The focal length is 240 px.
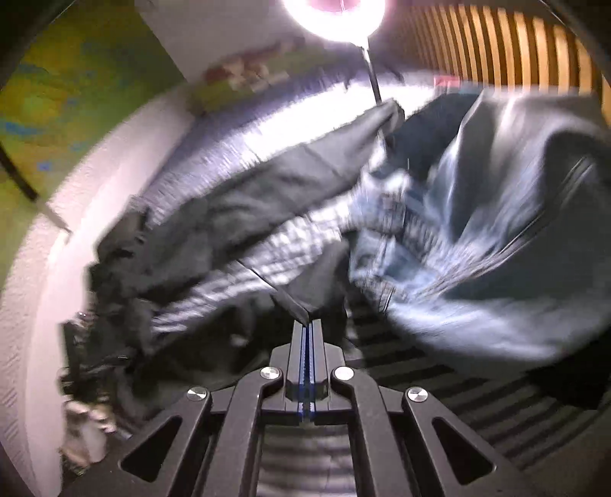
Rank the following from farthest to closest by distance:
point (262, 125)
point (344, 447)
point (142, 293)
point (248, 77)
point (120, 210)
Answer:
point (248, 77) > point (120, 210) > point (262, 125) > point (142, 293) > point (344, 447)

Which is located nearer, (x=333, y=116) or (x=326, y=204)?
(x=326, y=204)

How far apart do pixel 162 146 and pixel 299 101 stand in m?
0.98

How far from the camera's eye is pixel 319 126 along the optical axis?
48.0cm

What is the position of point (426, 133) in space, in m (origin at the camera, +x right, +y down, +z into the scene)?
(0.161, -0.172, 0.252)

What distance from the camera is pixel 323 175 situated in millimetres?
348

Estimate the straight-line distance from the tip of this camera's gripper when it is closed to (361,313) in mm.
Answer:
108

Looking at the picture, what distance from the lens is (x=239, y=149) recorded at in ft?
1.94

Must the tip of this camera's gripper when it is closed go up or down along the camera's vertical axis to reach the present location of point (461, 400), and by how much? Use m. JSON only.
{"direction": "down", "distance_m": 0.081}

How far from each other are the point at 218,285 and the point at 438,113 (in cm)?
39.5

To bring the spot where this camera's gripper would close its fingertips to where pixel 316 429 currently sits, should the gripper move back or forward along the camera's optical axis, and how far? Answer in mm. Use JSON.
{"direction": "forward", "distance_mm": 49}

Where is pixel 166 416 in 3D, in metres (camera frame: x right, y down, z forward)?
(-0.041, 0.045, 0.049)

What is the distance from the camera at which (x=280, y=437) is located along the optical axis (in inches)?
7.24

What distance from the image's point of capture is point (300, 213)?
0.33 meters

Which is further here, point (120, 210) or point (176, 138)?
point (176, 138)

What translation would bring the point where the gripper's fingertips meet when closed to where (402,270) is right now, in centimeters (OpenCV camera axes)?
(8.3, -2.9, 6.5)

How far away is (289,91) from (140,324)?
101.7 cm

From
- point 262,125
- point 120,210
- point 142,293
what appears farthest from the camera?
point 120,210

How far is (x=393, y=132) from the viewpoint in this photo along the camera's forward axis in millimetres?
264

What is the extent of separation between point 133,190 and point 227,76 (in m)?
0.85

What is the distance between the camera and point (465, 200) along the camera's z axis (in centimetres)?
17.5

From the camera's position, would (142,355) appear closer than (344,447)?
No

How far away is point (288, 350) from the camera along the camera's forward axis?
0.09 metres

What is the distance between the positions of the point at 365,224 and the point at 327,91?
67.8 cm

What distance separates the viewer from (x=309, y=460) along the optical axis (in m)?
0.16

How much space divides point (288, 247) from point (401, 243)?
0.15 metres

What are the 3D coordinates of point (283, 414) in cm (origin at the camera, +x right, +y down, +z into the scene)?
(-0.7, 4.7, 6.2)
